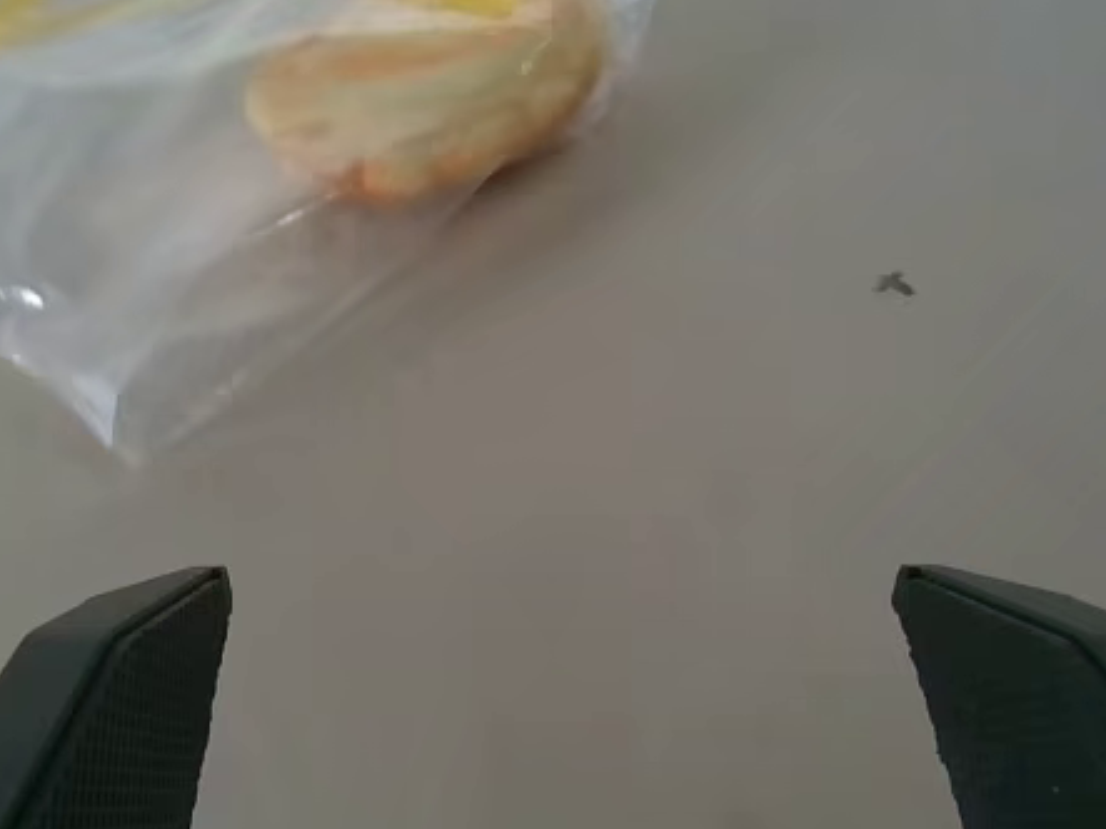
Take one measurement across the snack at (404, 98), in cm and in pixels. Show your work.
Real size ~ 8.6 cm
Edges: (258, 130), (605, 55)
Size in the image = sqrt((605 - 258)**2 + (130 - 55)**2) = 355 px
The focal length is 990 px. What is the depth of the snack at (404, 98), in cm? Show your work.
Distance = focal length * real size / size in the image = 990 * 8.6 / 355 = 24.0 cm
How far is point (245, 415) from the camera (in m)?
0.217
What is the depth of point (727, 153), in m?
0.247
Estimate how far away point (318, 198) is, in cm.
23.5
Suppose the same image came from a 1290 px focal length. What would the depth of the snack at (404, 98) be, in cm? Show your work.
Distance = focal length * real size / size in the image = 1290 * 8.6 / 355 = 31.3 cm
